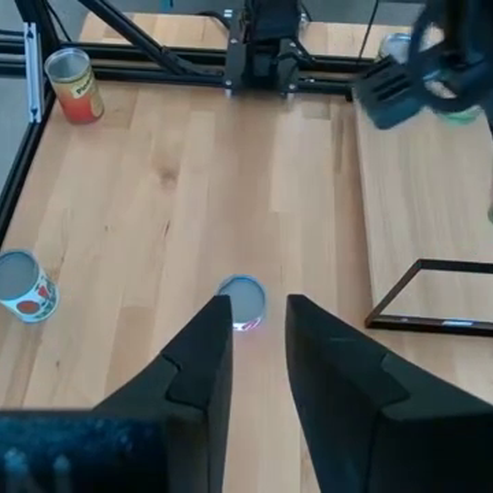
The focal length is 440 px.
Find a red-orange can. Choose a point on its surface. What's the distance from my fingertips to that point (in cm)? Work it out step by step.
Where the fingertips would meet: pixel (255, 318), depth ≈ 10.9 cm
Red-orange can: pixel (69, 63), depth ≈ 67.4 cm
Ahead = object depth - fingertip depth = 67.4 - 10.9 = 56.5 cm
Right of the fingertips ≈ -23.0 cm
Down from the fingertips ≈ -29.3 cm
Straight-line distance = √(ahead² + right² + down²) = √(56.5² + (-23.0)² + (-29.3)²) = 67.7 cm
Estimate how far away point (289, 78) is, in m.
0.754
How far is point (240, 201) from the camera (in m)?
0.665
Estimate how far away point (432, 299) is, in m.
0.535
